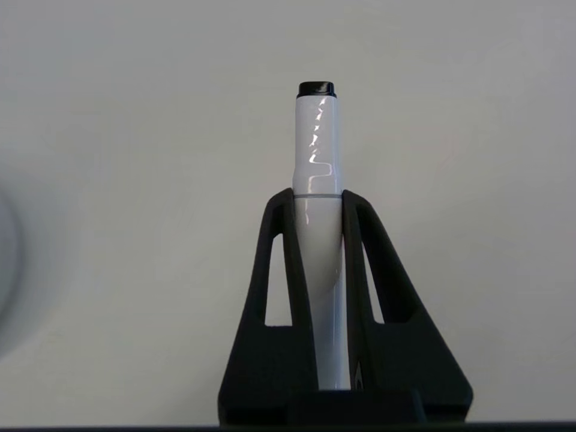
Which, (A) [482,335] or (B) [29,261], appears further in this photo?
(B) [29,261]

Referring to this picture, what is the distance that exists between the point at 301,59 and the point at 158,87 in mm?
79

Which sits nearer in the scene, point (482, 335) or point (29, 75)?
point (482, 335)

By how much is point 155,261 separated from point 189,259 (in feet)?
0.057

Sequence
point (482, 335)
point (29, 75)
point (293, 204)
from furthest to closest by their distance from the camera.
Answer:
point (29, 75)
point (482, 335)
point (293, 204)

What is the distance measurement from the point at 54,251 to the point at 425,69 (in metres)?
0.215

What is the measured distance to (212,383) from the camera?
181mm

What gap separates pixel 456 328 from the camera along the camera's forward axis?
0.179m

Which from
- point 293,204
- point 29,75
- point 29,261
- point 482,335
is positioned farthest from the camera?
point 29,75

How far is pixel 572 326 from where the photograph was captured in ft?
0.577

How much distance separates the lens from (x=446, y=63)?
0.204 meters

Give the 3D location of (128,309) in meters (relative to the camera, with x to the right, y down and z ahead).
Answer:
(-0.078, 0.046, 0.190)

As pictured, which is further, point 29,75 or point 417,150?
point 29,75

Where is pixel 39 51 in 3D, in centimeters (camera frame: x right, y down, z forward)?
(-14.1, -9.3, 22.0)

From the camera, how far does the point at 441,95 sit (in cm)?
20.0

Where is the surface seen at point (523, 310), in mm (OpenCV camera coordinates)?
(111, 44, 178)

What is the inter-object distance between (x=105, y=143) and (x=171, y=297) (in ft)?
0.295

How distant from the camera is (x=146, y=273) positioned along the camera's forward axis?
0.633ft

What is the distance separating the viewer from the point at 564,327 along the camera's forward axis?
0.176m

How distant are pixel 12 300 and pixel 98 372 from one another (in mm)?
58

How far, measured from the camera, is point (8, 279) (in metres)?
0.191

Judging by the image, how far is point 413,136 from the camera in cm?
19.7

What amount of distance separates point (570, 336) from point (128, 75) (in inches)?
10.20
